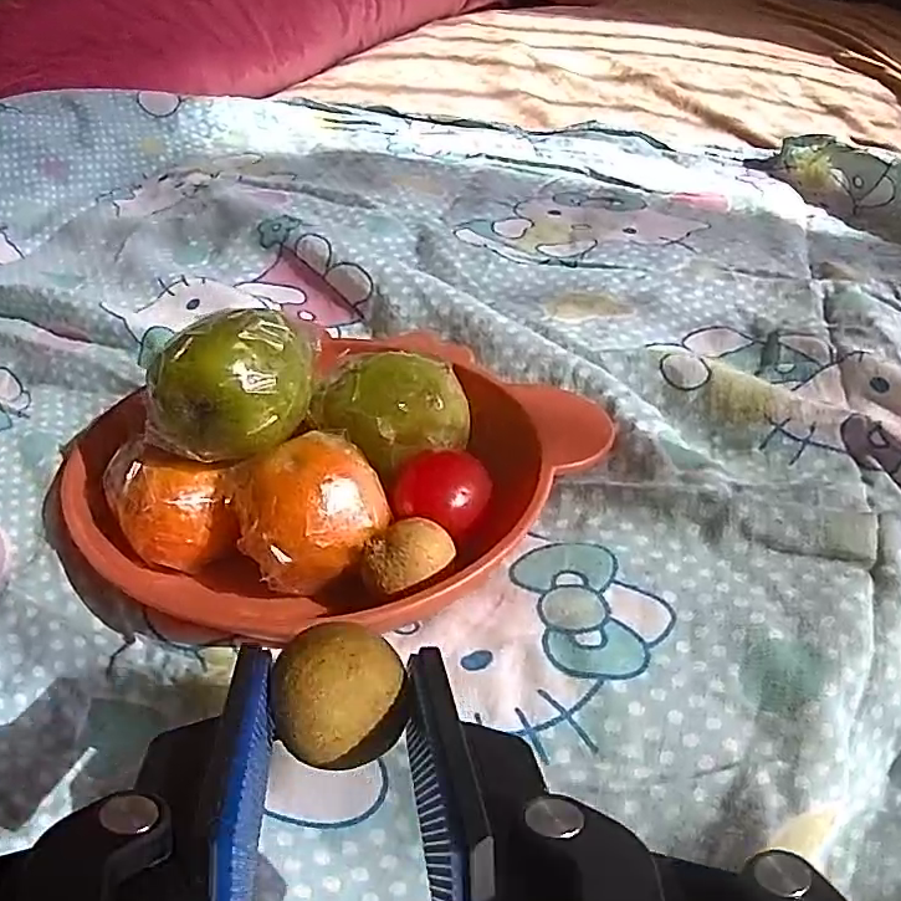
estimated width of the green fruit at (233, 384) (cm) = 4.5
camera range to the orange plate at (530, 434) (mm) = 213
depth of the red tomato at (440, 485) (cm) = 20.4
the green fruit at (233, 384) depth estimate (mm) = 197
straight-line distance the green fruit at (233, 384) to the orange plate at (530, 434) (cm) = 8.5
